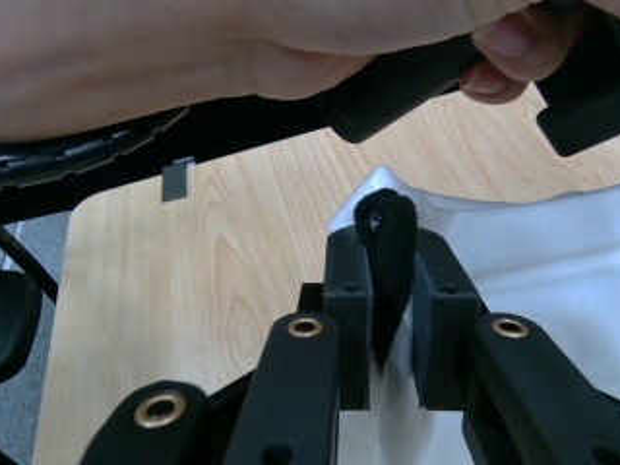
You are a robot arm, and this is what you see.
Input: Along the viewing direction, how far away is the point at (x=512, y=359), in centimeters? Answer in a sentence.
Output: The point at (x=512, y=359) is at a depth of 6.0 centimeters.
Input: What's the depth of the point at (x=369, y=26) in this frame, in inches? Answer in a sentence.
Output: Looking through the camera, the point at (x=369, y=26) is about 3.1 inches away.
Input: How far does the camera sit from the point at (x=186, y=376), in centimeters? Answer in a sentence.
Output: Looking through the camera, the point at (x=186, y=376) is about 25.8 centimeters away.
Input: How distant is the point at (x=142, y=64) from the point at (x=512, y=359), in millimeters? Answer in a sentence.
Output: Between the point at (x=512, y=359) and the point at (x=142, y=64), the distance is 95 millimeters.
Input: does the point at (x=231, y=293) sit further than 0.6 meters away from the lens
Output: No.
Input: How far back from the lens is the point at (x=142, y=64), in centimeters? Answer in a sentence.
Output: The estimated depth of the point at (x=142, y=64) from the camera is 9.7 centimeters.
